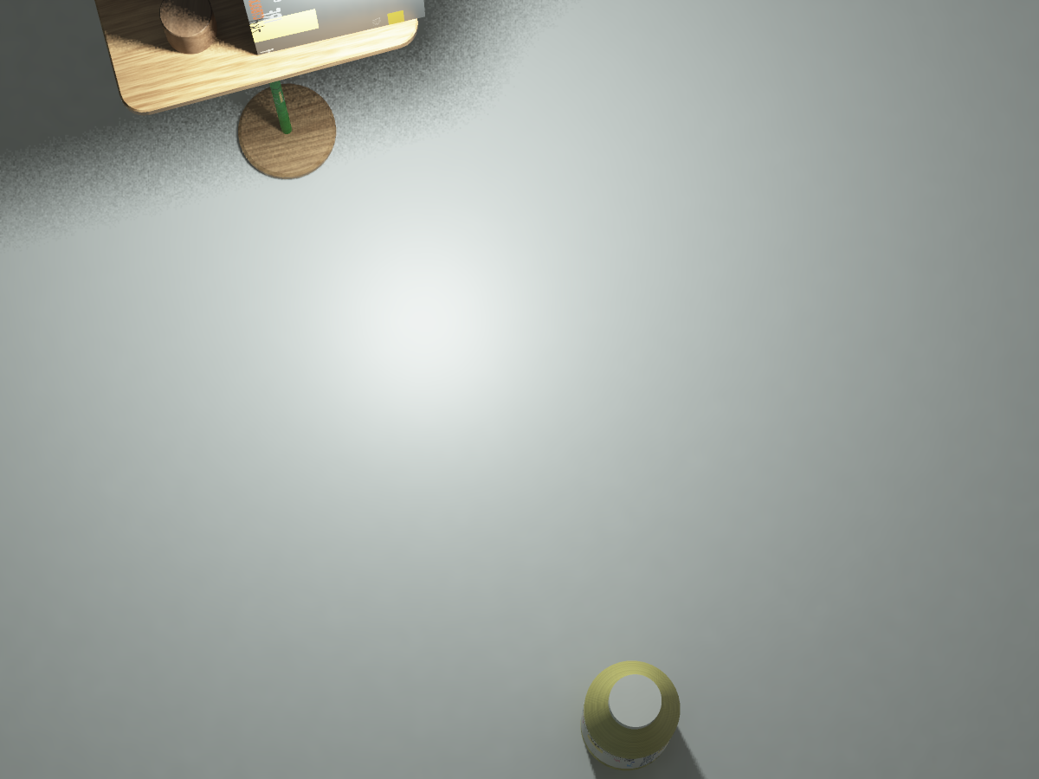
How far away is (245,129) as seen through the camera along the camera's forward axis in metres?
1.84

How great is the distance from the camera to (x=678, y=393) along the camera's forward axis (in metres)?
1.82

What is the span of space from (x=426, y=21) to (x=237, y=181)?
0.532 ft

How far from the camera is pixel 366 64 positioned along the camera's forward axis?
73.31 inches

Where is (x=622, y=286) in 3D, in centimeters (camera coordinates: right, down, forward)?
(6.6, -6.6, 183.1)

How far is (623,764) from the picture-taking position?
172.4 centimetres

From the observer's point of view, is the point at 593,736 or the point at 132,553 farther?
the point at 132,553

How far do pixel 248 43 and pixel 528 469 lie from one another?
1.151 ft

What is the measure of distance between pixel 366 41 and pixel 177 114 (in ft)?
0.92

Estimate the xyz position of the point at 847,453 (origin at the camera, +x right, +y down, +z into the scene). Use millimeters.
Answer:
(206, 41, 1808)

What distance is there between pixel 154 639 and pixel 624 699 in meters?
0.32

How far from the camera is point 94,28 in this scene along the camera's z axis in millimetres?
1867

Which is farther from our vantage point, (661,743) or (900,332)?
(900,332)

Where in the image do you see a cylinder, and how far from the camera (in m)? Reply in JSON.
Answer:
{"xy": [189, 24], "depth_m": 1.581}

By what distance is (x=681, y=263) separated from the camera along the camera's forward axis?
6.018 ft

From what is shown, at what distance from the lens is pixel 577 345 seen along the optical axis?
71.76 inches

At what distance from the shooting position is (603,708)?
1655 mm
